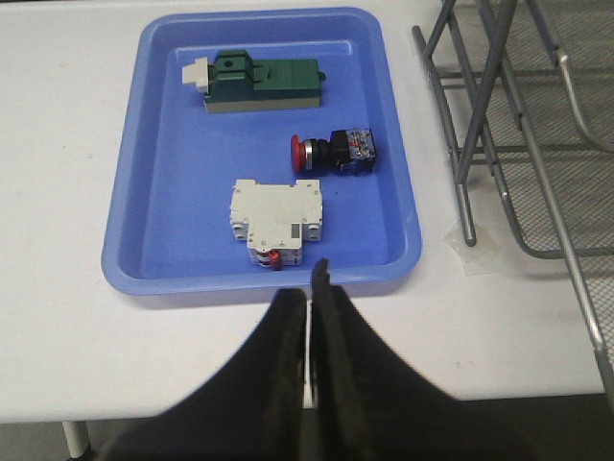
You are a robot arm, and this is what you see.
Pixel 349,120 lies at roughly forty-eight centimetres from the camera.
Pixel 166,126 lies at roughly forty-eight centimetres from the camera.
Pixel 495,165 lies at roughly thirty-seven centimetres from the camera.
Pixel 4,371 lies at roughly thirty-seven centimetres from the camera.
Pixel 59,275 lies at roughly forty-one centimetres from the camera.
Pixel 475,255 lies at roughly forty-one centimetres from the camera.
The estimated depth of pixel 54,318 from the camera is thirty-nine centimetres.
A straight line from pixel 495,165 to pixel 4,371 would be forty-two centimetres long.
